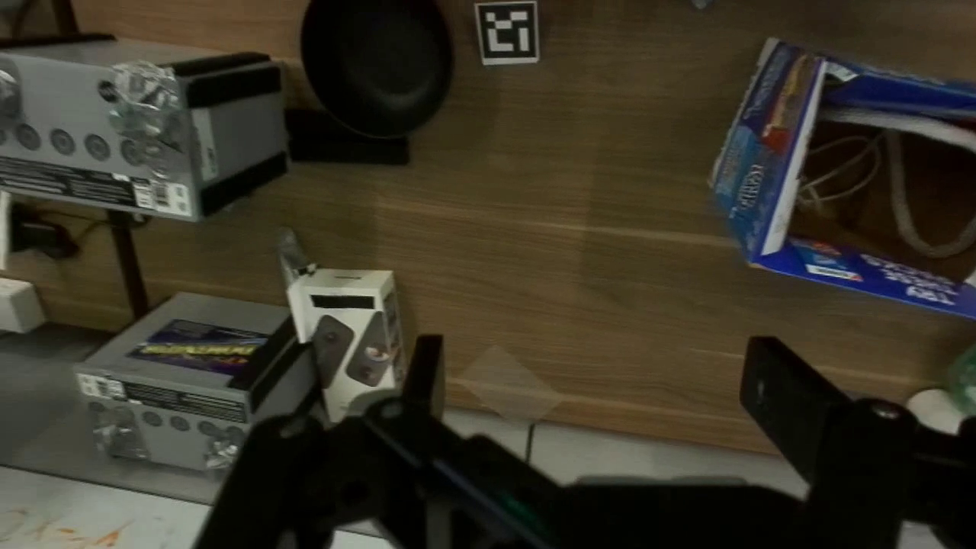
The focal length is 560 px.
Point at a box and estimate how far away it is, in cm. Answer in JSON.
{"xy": [839, 261], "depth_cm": 49.0}
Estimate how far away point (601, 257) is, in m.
0.724
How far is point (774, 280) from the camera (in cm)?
69.9
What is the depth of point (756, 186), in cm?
47.9
